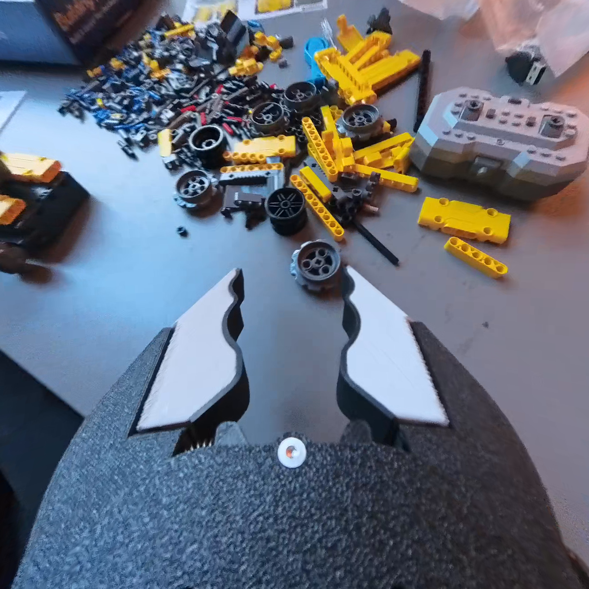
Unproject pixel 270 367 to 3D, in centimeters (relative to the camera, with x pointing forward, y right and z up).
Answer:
(16.1, -1.6, -4.8)

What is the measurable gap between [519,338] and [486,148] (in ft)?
0.411

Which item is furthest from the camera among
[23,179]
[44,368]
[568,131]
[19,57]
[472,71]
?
[19,57]

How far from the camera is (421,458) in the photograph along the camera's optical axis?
0.054 metres

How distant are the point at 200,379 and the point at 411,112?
0.282 metres

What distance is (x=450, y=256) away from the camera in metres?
0.174

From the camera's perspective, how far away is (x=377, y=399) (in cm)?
6.7

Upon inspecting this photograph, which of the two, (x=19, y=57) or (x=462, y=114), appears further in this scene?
(x=19, y=57)

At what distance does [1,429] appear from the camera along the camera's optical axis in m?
0.252

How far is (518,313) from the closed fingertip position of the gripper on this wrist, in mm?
144

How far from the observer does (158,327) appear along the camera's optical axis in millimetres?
180

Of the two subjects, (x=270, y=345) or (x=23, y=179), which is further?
(x=23, y=179)

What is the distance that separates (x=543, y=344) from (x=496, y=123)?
145 millimetres

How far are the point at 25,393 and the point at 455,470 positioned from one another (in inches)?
15.65

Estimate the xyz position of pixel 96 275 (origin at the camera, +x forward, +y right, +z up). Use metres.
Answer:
(0.202, -0.162, 0.015)

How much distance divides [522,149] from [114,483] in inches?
9.83

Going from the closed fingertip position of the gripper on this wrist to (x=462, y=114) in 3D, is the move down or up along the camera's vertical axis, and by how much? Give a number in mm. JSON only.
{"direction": "up", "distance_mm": 110}

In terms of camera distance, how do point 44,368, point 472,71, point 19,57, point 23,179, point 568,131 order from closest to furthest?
1. point 568,131
2. point 44,368
3. point 23,179
4. point 472,71
5. point 19,57

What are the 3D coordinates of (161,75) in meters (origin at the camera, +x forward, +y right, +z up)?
(0.280, -0.151, 0.248)

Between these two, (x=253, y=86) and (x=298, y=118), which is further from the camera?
(x=253, y=86)

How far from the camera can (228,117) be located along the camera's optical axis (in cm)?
24.6

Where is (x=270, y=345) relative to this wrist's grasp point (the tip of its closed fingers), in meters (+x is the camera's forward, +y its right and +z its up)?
(0.014, -0.016, -0.048)

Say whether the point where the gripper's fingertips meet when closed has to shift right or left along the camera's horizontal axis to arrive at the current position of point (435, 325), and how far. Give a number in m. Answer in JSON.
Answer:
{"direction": "right", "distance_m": 0.091}

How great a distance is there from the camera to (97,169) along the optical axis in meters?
0.247

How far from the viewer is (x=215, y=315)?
96 millimetres

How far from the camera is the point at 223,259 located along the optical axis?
0.194 m

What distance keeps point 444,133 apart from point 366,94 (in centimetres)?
8.7
